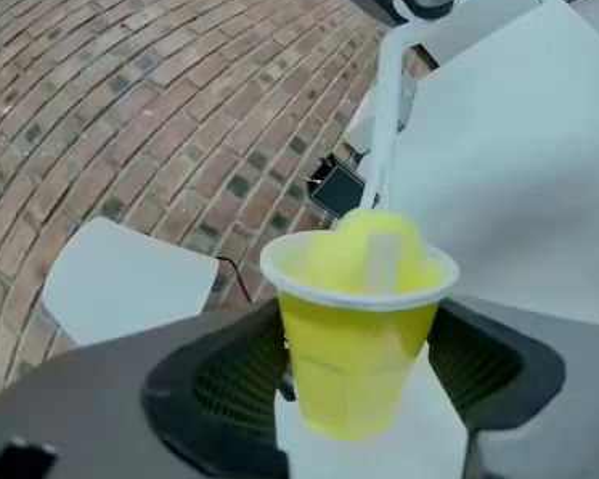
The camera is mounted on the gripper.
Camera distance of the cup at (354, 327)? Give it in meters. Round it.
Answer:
0.08
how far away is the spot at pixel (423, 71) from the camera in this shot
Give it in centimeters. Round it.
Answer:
92
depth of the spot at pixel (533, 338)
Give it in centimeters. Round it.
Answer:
5
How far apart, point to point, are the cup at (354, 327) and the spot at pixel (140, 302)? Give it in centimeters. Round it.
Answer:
25
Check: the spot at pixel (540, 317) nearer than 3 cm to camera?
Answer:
No.
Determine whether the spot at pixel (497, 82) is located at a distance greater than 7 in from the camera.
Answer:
Yes.
